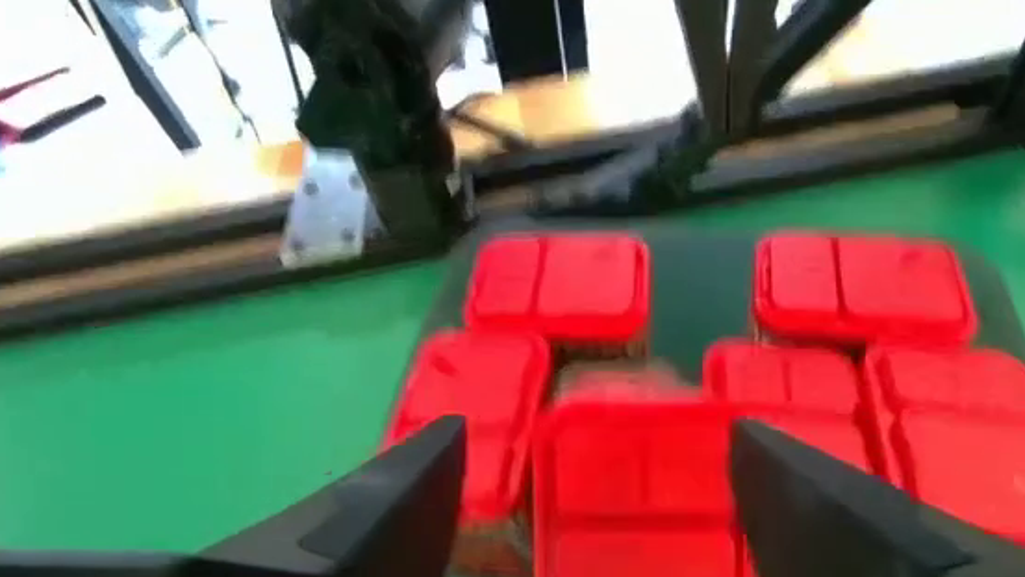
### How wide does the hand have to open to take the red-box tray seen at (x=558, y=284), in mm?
About 62 millimetres.

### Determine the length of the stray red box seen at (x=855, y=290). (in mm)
Roughly 63 millimetres at its longest.

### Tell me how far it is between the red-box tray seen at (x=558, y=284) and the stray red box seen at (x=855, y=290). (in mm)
About 94 millimetres apart.

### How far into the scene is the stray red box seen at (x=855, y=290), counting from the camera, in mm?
It's roughly 186 millimetres from the lens.

